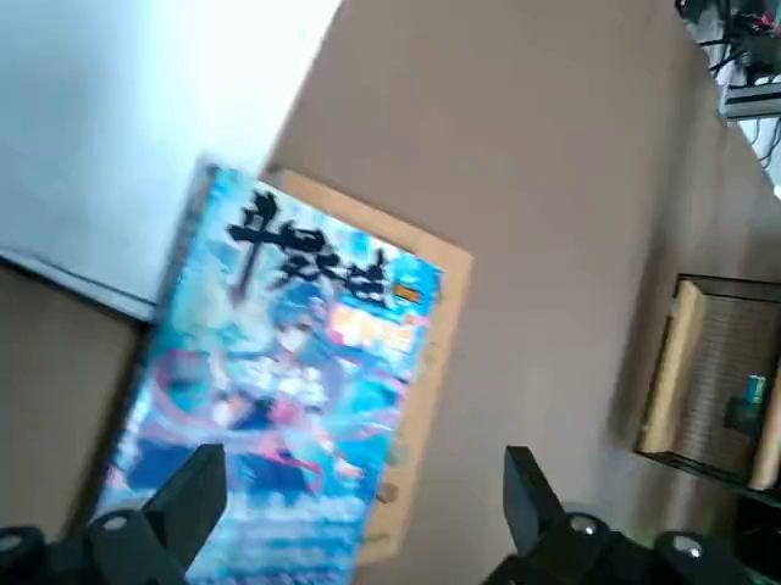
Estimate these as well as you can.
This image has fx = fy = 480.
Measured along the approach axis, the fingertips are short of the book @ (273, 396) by 0.078m.
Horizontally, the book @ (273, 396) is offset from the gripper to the left.
